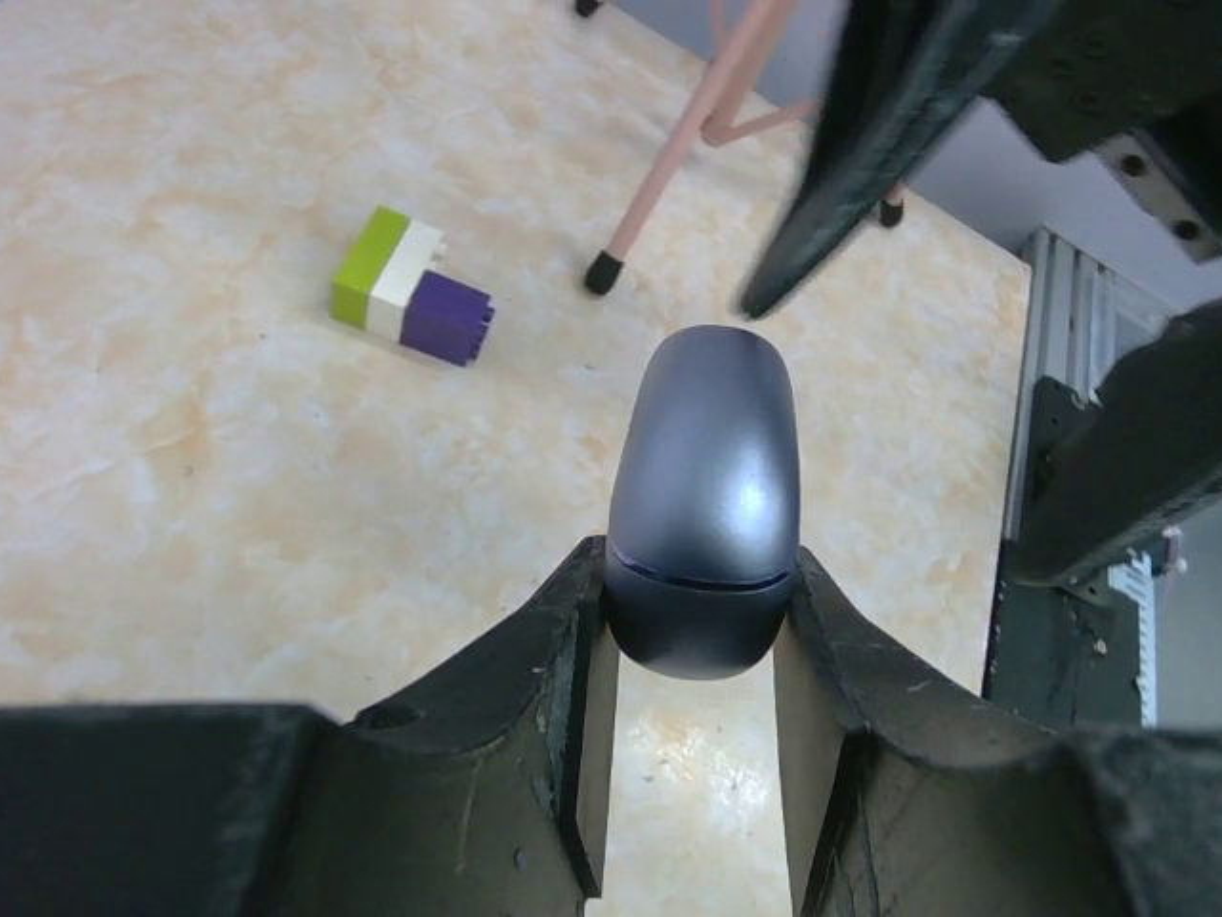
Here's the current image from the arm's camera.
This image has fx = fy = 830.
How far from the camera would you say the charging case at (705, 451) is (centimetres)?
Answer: ~11.2 cm
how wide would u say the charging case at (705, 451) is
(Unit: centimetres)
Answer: ~2.7 cm
